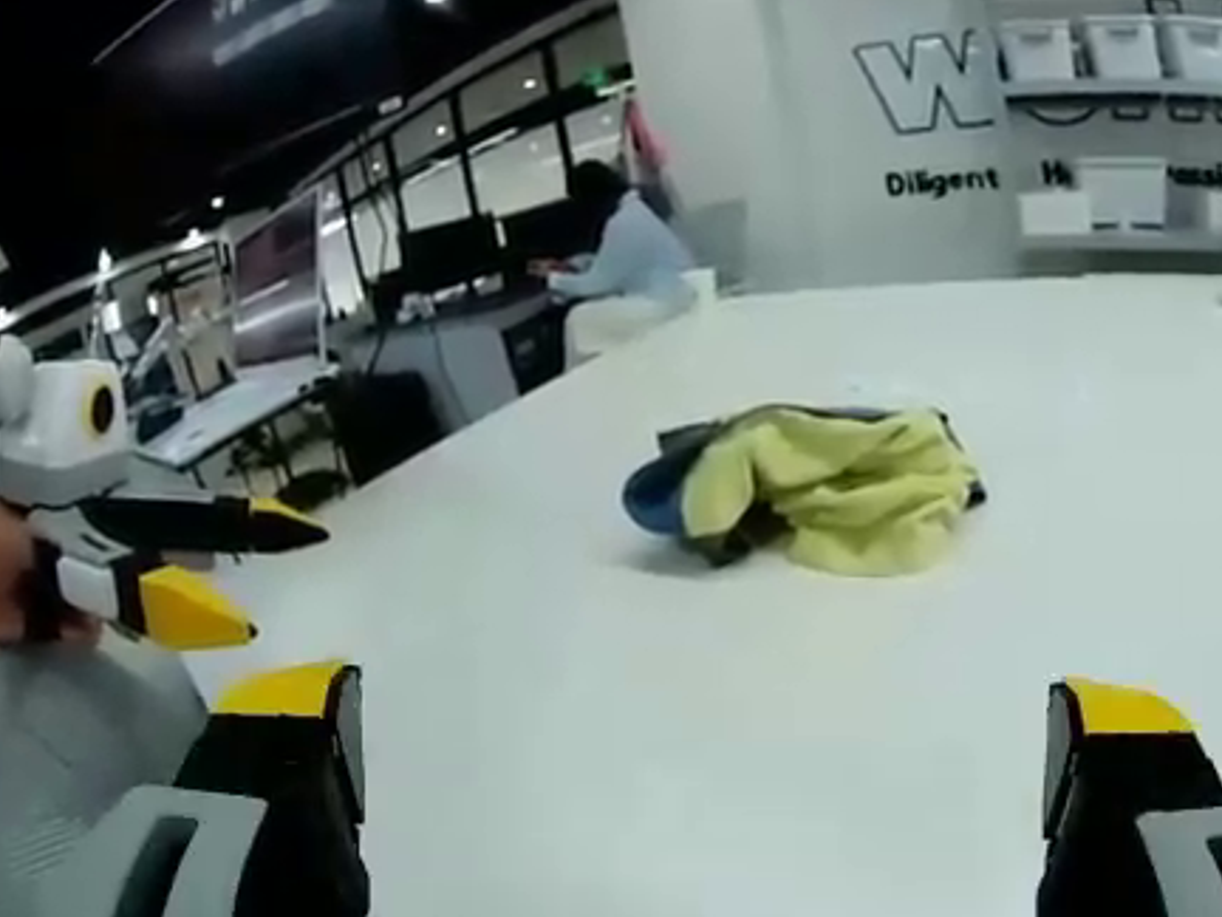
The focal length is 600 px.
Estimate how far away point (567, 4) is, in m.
3.259
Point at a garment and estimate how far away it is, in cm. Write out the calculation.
Position in the image: (816, 485)
Opposite edges: (800, 565), (806, 412)
Span in pixels = √((806 − 800)² + (565 − 412)²) = 153 px
Physical span ≈ 9.3 cm
Distance from the camera = focal length × physical span / span in pixels = 600 × 9.3 / 153 = 36.5 cm
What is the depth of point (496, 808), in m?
0.211
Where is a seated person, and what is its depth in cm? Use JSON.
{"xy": [618, 253], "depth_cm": 224.7}
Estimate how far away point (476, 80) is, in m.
3.891
